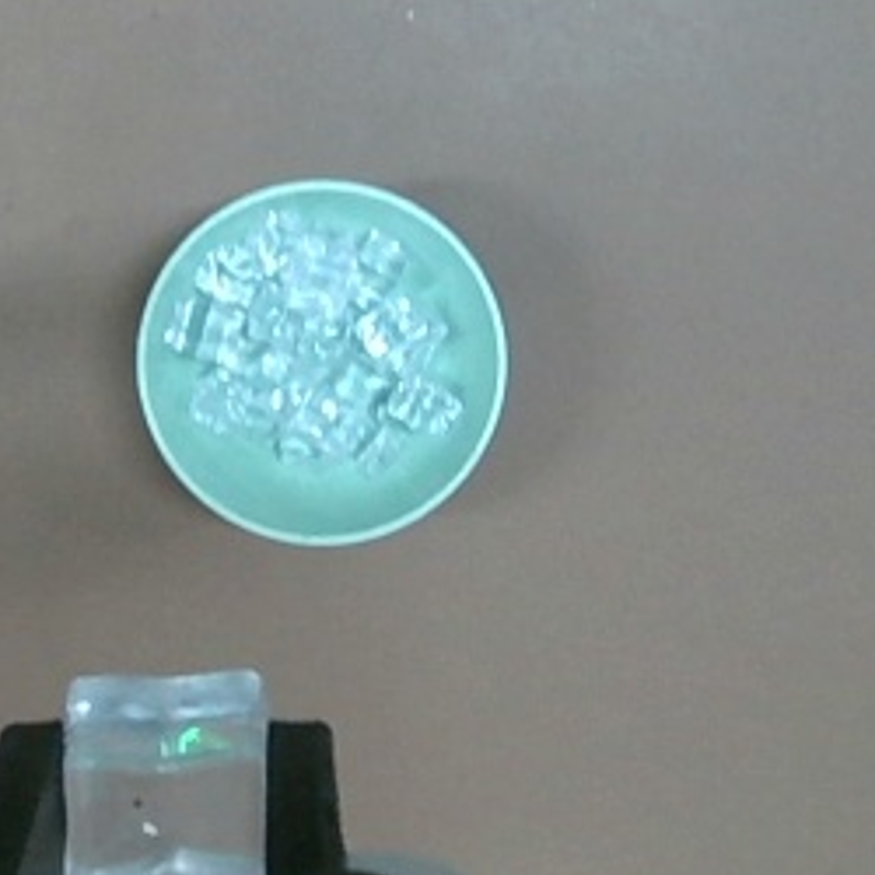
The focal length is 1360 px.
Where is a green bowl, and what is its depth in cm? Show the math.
Pixel: (264, 491)
Edge pixels: (138, 362), (505, 362)
Size in the image = 505 - 138 = 367 px
Real size ≈ 13.5 cm
Depth = focal length × real size / size in the image = 1360 × 13.5 / 367 = 50.0 cm
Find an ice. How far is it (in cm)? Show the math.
Pixel: (162, 750)
Edge pixels: (68, 797), (264, 791)
Size in the image = √((264 - 68)² + (797 - 791)²) = 196 px
Real size ≈ 2.1 cm
Depth = focal length × real size / size in the image = 1360 × 2.1 / 196 = 14.6 cm
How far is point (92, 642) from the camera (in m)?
0.569
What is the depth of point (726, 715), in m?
0.560
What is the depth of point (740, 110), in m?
0.526
